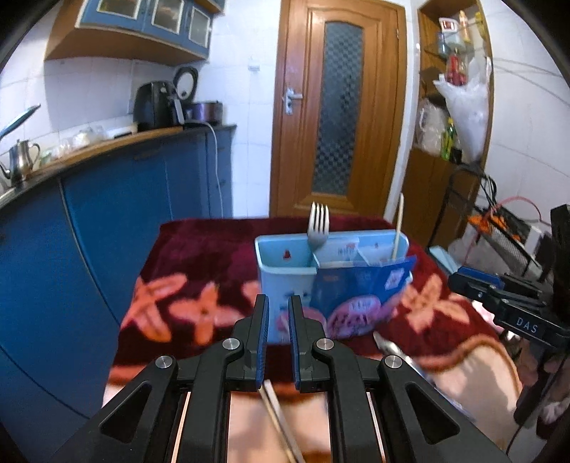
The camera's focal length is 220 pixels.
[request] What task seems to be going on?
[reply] putting cutlery in a holder
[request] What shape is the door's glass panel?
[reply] tall with a curved top
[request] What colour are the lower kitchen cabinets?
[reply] The lower kitchen cabinets are blue.
[request] How far from the camera would you say the pale chopstick at (281, 424) is in mm?
[reply] 158
[request] What margin of depth does the fork at (318, 228) have over the light-blue caddy at (285, 274) in mm?
[reply] 55
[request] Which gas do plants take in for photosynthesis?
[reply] carbon dioxide
